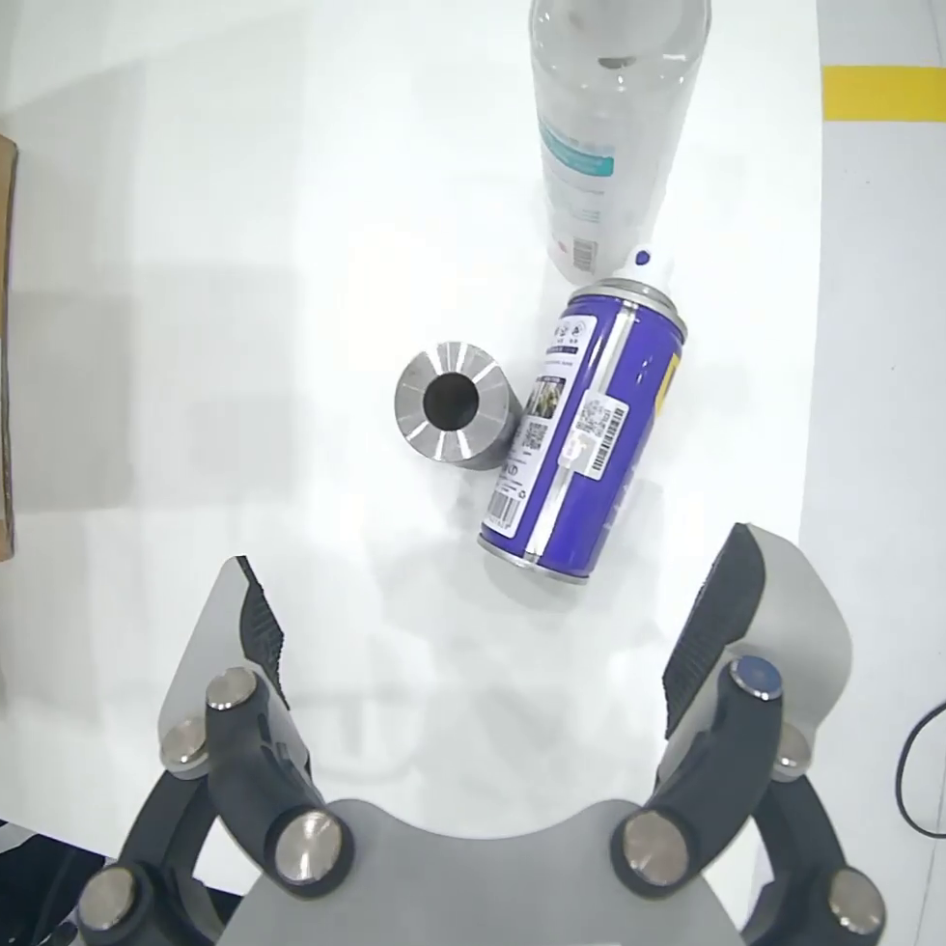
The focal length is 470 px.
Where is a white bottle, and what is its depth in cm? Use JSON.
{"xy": [615, 69], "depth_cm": 9.2}
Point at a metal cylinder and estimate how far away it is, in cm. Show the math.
Position in the image: (456, 404)
Endpoints: (438, 460), (476, 347)
Size in pixels = sqrt((476 - 438)**2 + (460 - 347)**2) = 119 px
Actual size ~ 3.9 cm
Depth = focal length * actual size / size in pixels = 470 * 3.9 / 119 = 15.4 cm
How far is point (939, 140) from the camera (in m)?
0.663
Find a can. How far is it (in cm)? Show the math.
Position in the image: (619, 338)
Endpoints: (529, 567), (653, 253)
Size in pixels = sqrt((653 - 529)**2 + (567 - 253)**2) = 338 px
Actual size ~ 11.4 cm
Depth = focal length * actual size / size in pixels = 470 * 11.4 / 338 = 15.9 cm
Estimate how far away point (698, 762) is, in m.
0.067
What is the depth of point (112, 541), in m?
0.240
